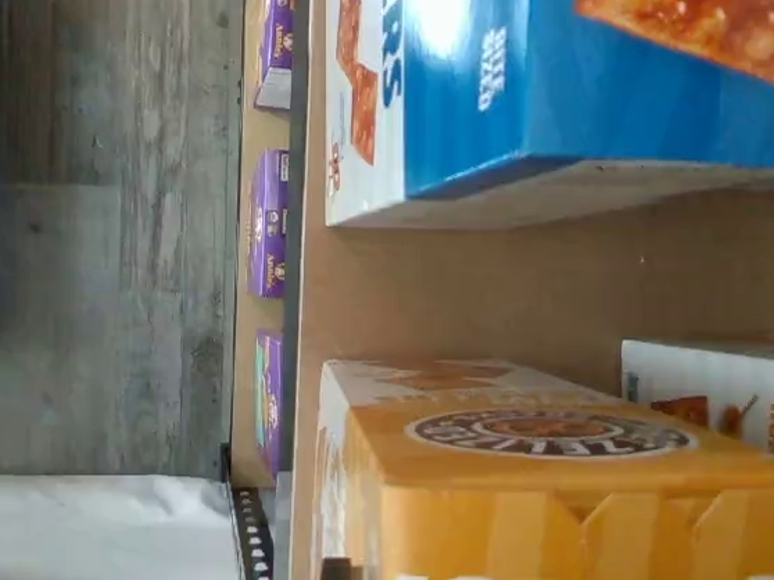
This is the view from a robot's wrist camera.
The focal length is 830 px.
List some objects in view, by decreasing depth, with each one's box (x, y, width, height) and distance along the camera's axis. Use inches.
1. purple box: [255, 330, 27, 147]; 32.9 in
2. purple box: [247, 150, 42, 148]; 30.4 in

